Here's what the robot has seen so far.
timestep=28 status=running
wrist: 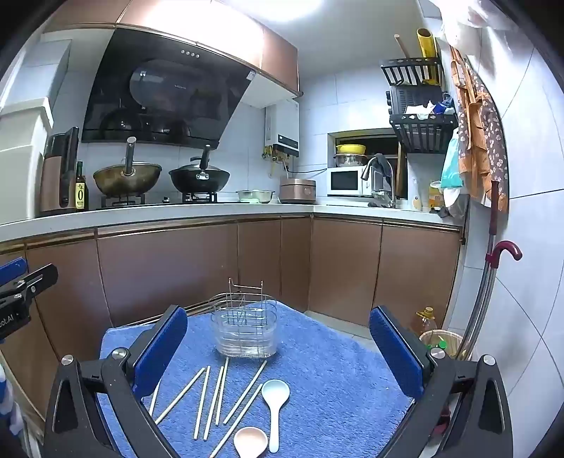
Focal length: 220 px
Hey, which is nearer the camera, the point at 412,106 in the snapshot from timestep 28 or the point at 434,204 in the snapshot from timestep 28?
The point at 412,106 in the snapshot from timestep 28
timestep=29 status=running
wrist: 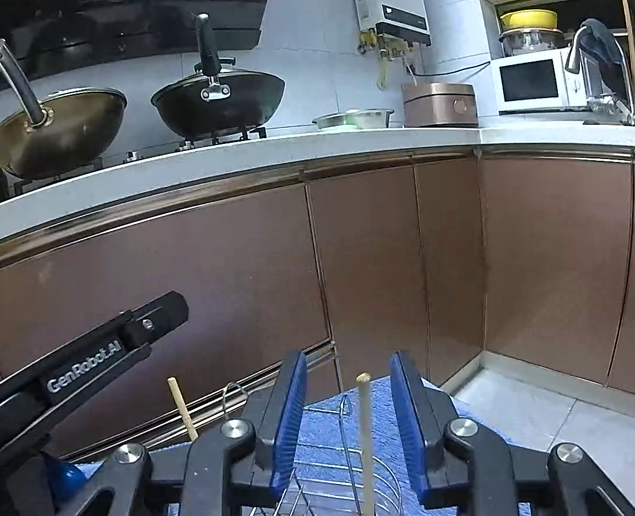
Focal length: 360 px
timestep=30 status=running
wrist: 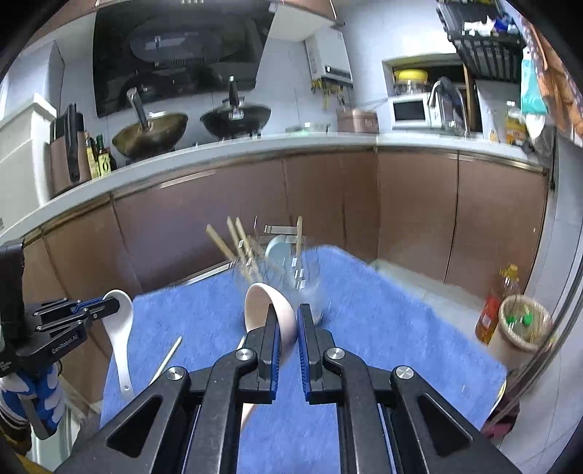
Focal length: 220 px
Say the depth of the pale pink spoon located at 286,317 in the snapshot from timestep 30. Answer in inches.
4.4 inches
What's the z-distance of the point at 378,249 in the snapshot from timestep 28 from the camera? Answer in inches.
43.5 inches
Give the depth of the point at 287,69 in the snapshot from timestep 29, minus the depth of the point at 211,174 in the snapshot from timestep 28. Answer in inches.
8.6 inches
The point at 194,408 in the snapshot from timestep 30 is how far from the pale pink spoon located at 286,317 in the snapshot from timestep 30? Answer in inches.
2.6 inches
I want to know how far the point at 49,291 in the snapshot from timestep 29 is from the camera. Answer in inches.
14.9 inches
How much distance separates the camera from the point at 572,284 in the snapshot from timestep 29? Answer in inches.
30.6 inches
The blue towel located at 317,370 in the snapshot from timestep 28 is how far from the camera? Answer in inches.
16.0 inches
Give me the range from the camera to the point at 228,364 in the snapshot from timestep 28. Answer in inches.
16.5 inches
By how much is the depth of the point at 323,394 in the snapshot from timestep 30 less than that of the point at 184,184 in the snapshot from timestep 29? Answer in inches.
16.4 inches
